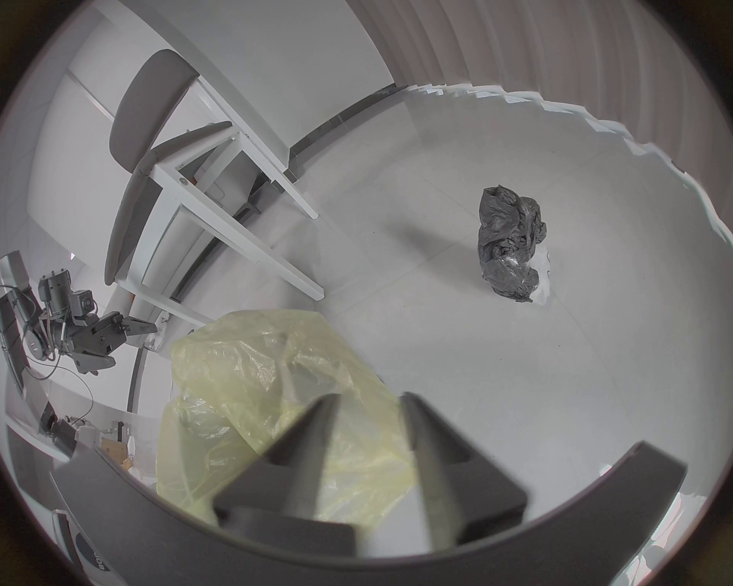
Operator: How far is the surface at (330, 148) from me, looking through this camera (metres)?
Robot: 1.116 metres
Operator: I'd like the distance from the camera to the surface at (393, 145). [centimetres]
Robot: 71.6 centimetres
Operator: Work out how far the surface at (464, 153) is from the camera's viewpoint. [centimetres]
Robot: 48.3 centimetres
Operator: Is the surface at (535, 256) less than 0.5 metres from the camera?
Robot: yes
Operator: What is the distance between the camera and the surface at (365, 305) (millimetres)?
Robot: 415 millimetres
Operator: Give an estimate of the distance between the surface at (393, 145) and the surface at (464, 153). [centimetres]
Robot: 36.0 centimetres
